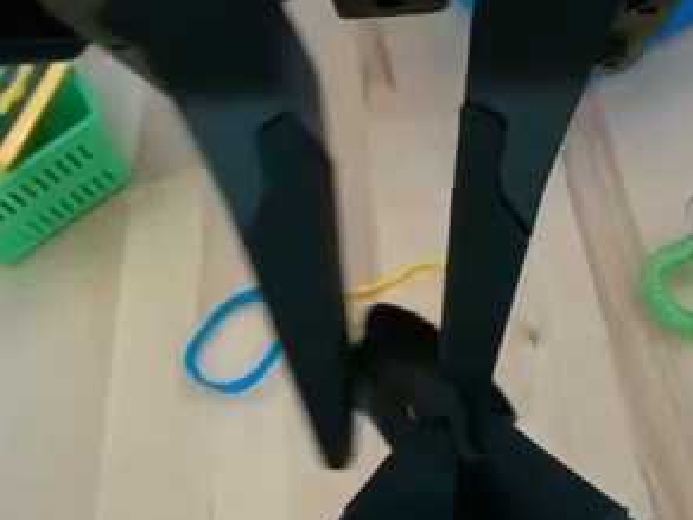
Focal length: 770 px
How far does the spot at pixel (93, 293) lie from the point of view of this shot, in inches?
About 16.4 inches
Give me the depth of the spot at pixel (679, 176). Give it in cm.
About 34.2 centimetres
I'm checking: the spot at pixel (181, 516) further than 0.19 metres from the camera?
Yes
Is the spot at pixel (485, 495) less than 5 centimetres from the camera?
No
